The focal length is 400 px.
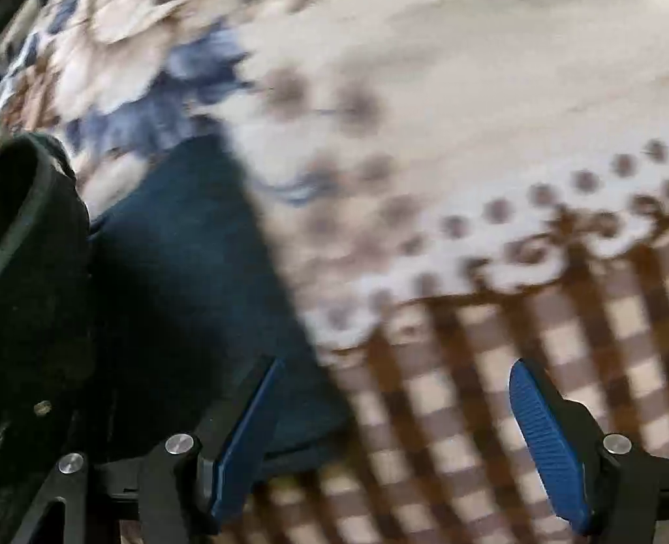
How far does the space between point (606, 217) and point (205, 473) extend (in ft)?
0.51

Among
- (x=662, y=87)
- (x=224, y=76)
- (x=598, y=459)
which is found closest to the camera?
(x=598, y=459)

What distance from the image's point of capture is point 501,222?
143mm

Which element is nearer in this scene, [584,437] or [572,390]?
[584,437]

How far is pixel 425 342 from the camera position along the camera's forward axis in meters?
0.15

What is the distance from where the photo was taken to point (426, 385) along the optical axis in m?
0.15

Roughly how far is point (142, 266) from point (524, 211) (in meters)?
0.18

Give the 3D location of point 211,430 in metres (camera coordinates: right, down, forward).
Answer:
(-0.029, 0.036, 0.085)

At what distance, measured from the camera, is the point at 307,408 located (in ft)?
0.53

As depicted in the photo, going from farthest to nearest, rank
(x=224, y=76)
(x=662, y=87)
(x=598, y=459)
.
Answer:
(x=224, y=76)
(x=662, y=87)
(x=598, y=459)

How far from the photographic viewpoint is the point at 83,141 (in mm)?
216

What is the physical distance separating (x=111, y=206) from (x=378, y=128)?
0.16m

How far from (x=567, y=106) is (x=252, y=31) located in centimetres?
15.3

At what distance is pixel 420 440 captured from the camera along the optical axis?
149 mm

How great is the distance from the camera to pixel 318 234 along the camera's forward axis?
0.542ft

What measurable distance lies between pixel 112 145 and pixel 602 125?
25.2 cm

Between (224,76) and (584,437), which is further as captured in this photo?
(224,76)

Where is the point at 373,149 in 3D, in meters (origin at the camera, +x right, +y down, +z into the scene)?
(0.015, -0.050, 0.158)

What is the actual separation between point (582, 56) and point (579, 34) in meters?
0.01

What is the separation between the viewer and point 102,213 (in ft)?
0.67

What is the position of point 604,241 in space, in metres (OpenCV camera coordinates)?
(0.102, -0.011, 0.128)

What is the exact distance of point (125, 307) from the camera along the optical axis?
19.3 cm

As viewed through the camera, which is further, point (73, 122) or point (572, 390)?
point (73, 122)
